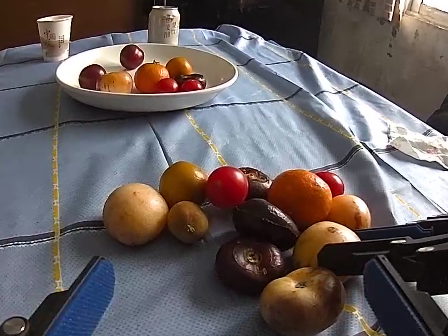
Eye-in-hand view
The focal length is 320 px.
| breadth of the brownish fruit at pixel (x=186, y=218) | 2.5 cm |
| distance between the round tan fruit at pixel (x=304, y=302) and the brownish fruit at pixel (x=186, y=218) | 9.5 cm |
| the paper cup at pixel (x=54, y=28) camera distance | 47.5 cm |
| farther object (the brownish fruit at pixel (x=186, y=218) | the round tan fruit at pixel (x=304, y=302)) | The brownish fruit |
